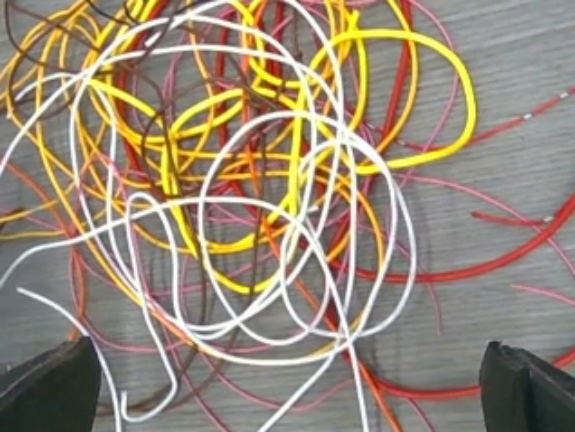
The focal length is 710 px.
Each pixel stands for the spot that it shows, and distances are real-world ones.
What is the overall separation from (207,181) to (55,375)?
0.163 metres

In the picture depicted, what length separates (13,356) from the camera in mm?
337

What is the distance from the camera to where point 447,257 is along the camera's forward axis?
0.270 meters

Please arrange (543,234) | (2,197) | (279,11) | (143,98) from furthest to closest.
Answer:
(2,197), (143,98), (279,11), (543,234)

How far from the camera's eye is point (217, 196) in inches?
12.05

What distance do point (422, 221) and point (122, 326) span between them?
141 mm

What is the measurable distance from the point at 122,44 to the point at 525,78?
179 mm

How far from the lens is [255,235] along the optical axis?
0.947ft

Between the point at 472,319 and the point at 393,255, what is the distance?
39mm

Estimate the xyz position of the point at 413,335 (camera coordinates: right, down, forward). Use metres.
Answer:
(0.048, 0.046, 0.269)

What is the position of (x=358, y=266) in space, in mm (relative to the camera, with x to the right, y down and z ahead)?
(28, 20, 280)

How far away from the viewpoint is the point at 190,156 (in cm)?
30.7

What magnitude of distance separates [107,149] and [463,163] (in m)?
0.165

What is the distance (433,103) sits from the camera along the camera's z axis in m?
0.284

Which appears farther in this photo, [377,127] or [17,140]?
[17,140]

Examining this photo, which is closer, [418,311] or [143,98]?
[418,311]

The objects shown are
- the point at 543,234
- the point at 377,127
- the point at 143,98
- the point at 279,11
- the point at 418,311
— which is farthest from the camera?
the point at 143,98

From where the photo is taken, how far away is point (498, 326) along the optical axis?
258mm

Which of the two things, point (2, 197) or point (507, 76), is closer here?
point (507, 76)

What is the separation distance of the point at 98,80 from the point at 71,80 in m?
0.013

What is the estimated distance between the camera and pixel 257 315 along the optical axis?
0.292m

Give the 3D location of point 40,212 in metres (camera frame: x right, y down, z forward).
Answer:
(-0.119, -0.001, 0.346)

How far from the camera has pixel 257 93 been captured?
286 millimetres
